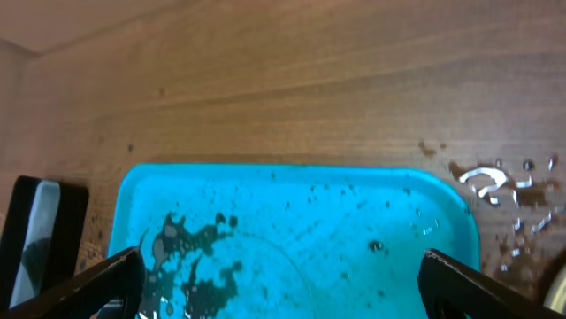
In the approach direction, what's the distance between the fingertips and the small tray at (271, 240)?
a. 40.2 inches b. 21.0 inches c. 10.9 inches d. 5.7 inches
d
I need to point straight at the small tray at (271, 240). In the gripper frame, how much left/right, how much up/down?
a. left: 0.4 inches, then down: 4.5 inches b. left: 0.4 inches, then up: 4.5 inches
a
